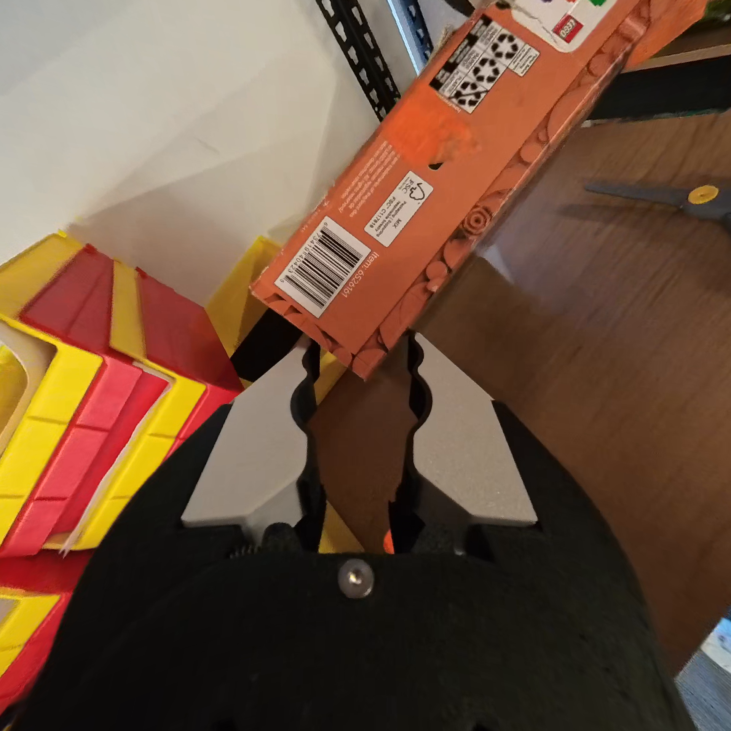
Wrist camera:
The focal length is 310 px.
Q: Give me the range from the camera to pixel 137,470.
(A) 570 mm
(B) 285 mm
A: (B) 285 mm
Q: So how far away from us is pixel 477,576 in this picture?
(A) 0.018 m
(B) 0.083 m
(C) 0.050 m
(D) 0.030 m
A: (C) 0.050 m
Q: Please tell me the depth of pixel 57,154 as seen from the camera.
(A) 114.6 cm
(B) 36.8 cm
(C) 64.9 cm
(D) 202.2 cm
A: (B) 36.8 cm
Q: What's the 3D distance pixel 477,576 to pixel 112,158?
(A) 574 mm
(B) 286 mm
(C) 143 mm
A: (A) 574 mm
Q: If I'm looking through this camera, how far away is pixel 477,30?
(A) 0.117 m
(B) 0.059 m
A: (A) 0.117 m
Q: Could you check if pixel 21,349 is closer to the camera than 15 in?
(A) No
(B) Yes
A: (B) Yes
